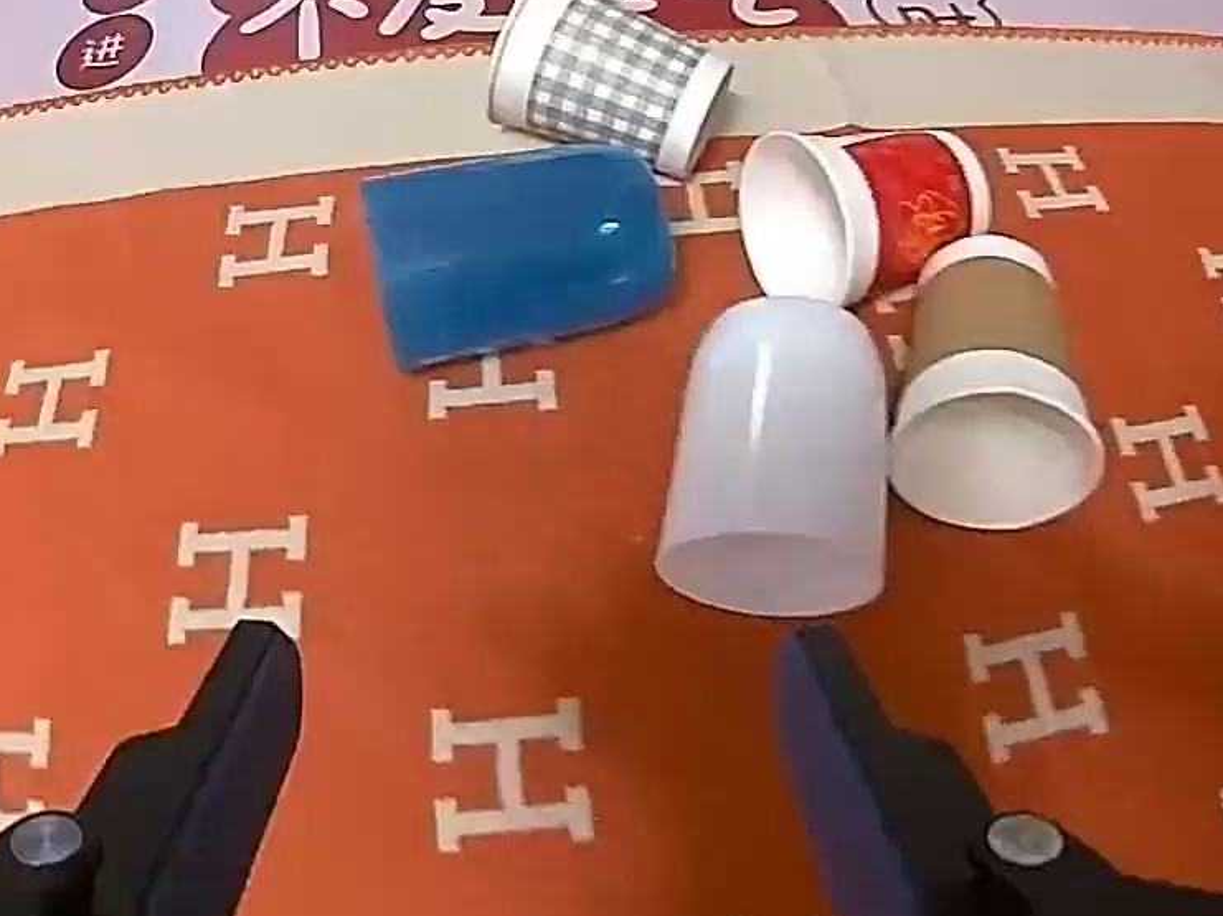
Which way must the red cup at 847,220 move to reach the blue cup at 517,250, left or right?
left

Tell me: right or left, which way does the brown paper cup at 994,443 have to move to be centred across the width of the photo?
left

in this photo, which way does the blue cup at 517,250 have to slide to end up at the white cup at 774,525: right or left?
right

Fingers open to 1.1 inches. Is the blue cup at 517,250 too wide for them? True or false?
true

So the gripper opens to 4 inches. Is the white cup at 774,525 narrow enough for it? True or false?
true

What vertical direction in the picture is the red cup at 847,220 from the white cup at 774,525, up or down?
up

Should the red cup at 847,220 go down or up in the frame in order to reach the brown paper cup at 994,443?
down

